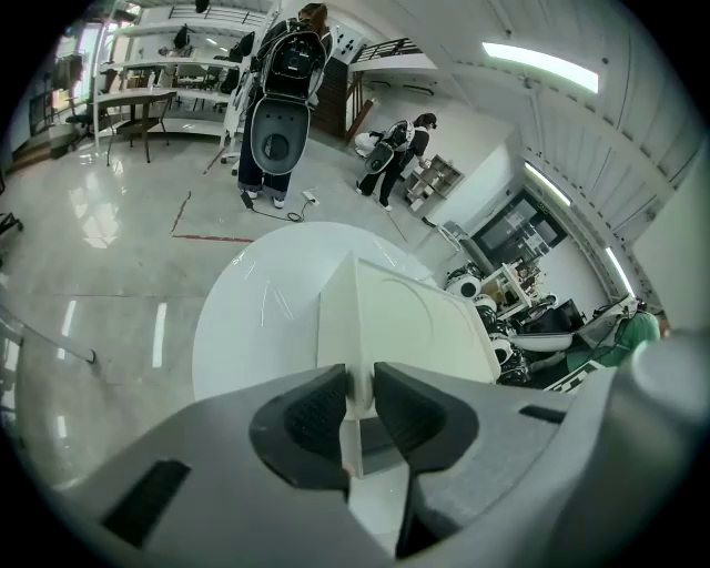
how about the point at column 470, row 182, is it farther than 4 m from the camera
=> no
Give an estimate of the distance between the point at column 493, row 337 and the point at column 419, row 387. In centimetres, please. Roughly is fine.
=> approx. 194 cm
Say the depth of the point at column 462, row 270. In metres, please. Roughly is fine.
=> approx. 2.12 m
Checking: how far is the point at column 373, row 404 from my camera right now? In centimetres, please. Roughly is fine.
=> approx. 11 cm
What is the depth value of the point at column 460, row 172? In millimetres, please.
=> approx. 2600 mm
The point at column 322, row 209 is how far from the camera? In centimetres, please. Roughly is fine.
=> approx. 164 cm
